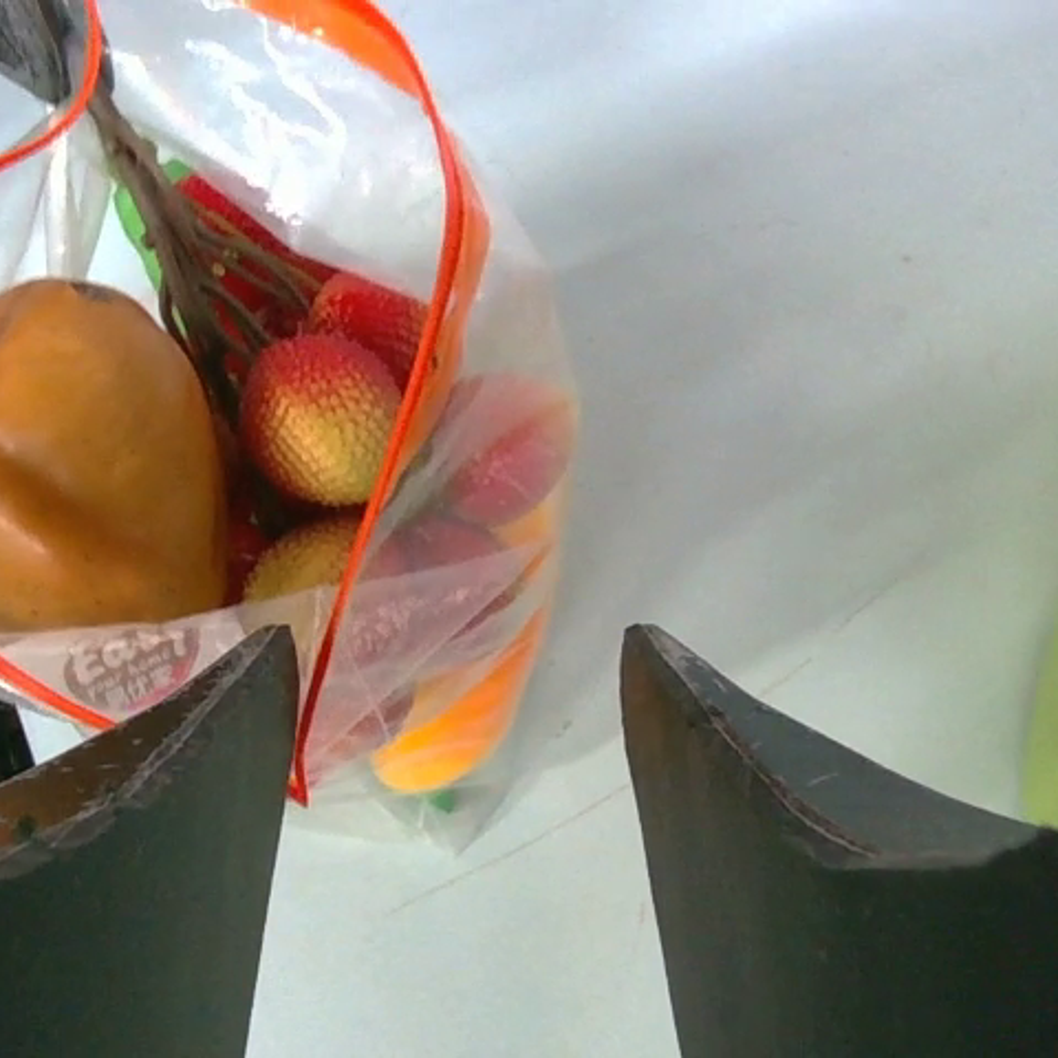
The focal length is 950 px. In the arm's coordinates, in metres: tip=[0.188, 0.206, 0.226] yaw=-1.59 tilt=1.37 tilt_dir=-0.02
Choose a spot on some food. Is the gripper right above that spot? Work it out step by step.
Food: at (67, 428)
Where the gripper would land: (465, 862)
Offset right in the picture ~ -0.070 m
Offset up in the picture ~ 0.040 m
Picture right, in the arm's axes = (cos(yaw), sin(yaw)) = (cos(-1.59), sin(-1.59)) = (-0.019, -1.000)
Picture up, in the arm's axes = (-sin(yaw), cos(yaw)) = (1.000, -0.019)
Move = offset right * picture right + offset up * picture up = -0.070 * (-0.019, -1.000) + 0.040 * (1.000, -0.019) = (0.041, 0.069) m
Target = tip + move = (0.188, 0.206) + (0.041, 0.069) = (0.229, 0.275) m
Distance to move = sqrt(0.041**2 + 0.069**2) = 0.080 m
Lined up (within 0.02 m)? 0.080 >= 0.02, so no
